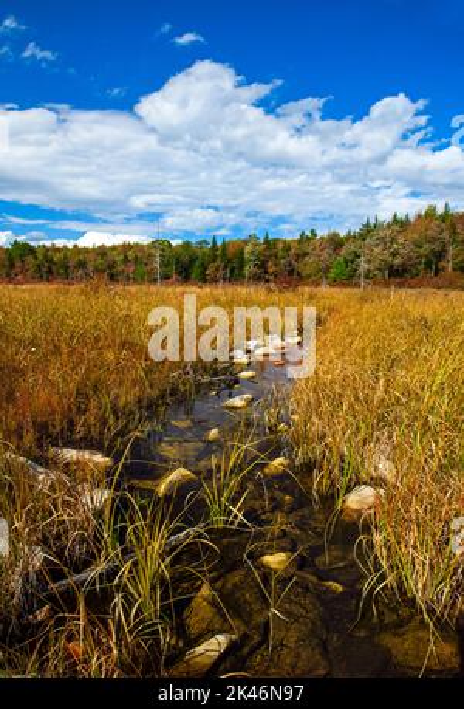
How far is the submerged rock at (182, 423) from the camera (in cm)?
414.6
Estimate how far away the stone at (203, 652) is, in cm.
157.4
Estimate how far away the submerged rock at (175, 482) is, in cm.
288.2
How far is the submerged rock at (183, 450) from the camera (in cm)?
351.6
